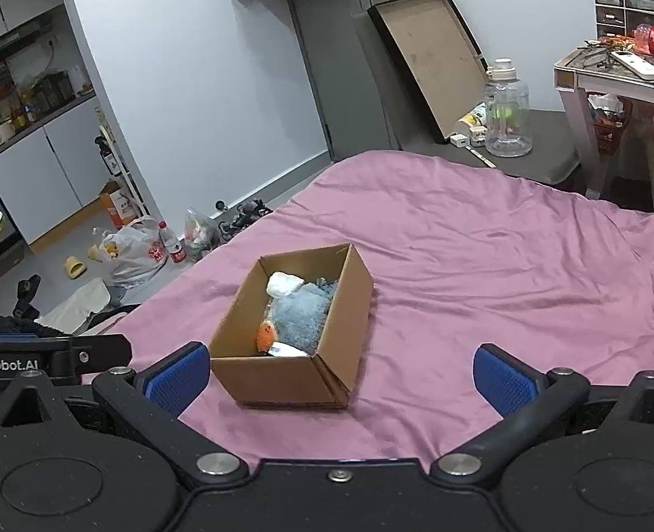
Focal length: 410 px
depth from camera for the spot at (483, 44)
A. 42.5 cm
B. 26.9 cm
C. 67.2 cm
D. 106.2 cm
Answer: D
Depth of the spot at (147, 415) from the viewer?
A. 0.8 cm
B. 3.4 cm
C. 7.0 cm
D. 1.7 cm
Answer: C
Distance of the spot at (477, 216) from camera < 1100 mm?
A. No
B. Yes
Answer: B
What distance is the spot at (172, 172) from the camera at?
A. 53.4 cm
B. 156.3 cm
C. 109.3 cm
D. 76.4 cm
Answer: B
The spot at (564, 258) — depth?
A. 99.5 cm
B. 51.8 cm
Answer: B
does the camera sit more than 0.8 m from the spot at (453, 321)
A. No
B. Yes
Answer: A
